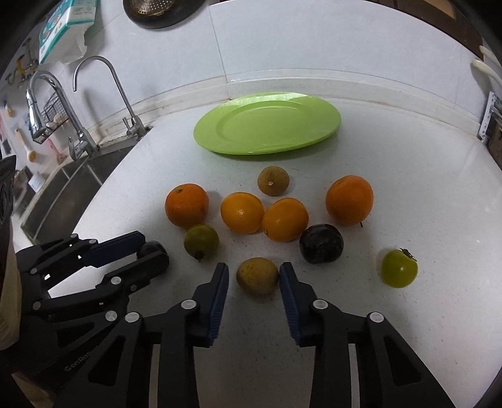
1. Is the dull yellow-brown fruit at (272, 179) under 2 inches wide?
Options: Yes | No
Yes
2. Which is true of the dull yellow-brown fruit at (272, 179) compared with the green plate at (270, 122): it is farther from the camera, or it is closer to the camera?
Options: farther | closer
closer
